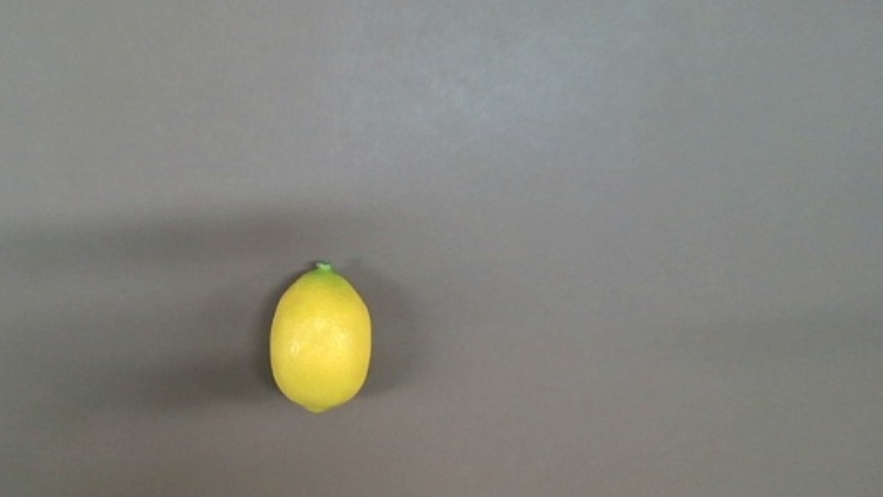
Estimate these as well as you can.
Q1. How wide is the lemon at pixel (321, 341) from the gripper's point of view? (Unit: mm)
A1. Approx. 62 millimeters.

